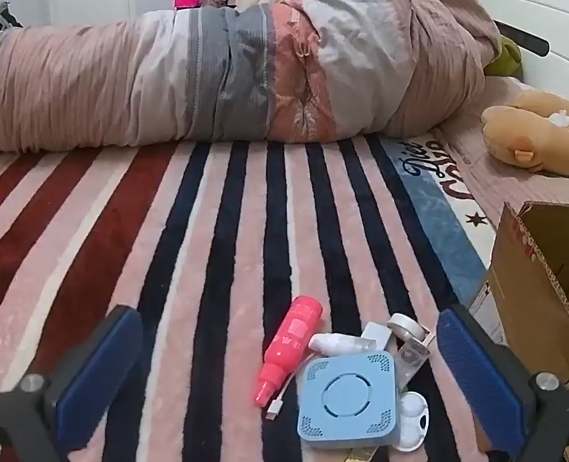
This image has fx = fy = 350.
light blue square box pixel:
column 345, row 399
pink spray bottle position in the image:
column 289, row 342
depth reading for the rolled quilt at column 177, row 82:
20.5 inches
nearest to cam (the brown plush toy|the spot at column 551, row 259):
the spot at column 551, row 259
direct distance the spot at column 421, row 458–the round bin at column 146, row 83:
not in the image
